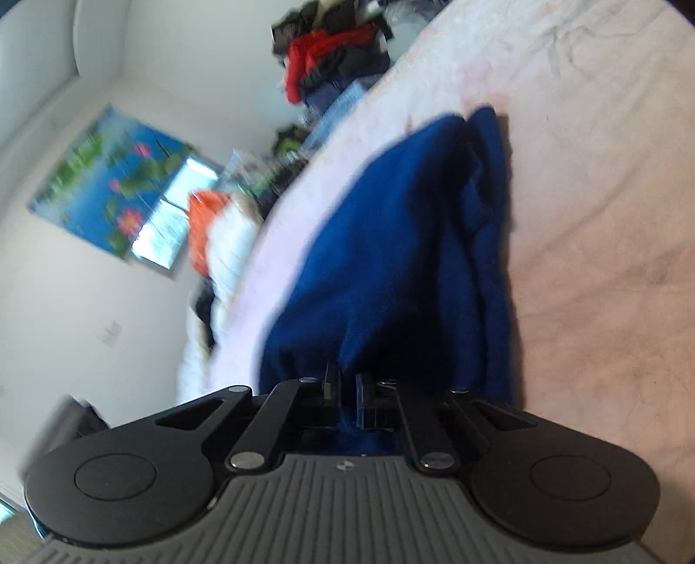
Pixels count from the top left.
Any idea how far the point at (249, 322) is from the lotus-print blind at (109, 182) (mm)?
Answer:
~2490 millimeters.
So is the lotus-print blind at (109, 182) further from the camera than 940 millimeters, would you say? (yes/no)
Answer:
Yes.
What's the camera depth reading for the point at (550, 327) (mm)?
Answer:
~105 millimeters.
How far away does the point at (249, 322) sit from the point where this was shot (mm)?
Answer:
~605 millimeters.
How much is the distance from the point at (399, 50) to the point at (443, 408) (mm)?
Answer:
~1903 millimeters.
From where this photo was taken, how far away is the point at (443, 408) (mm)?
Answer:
~81 millimeters.
